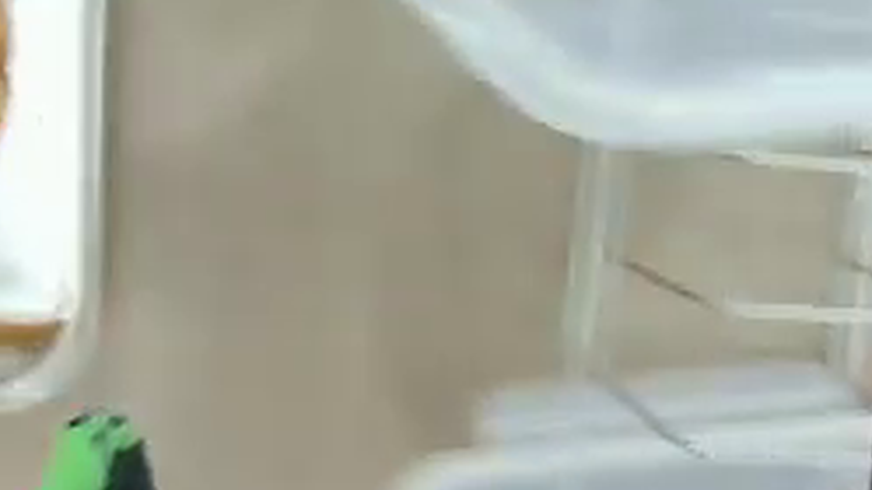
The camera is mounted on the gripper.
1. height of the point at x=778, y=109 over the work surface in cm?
About 15.8 centimeters
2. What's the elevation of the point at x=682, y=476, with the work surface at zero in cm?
About 2.4 centimeters
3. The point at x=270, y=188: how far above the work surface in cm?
About 0.0 centimeters
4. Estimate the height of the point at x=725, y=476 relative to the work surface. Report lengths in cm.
About 2.3 centimeters
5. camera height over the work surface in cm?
About 38.5 centimeters
